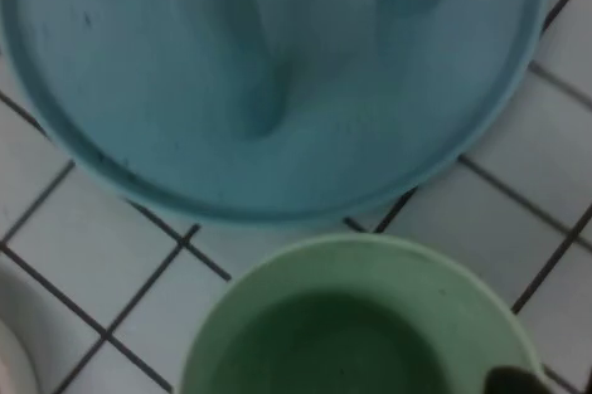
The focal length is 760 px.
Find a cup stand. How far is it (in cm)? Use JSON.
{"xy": [359, 140], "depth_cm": 25.9}
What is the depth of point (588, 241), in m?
0.254
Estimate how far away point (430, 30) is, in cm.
26.6
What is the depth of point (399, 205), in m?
0.258
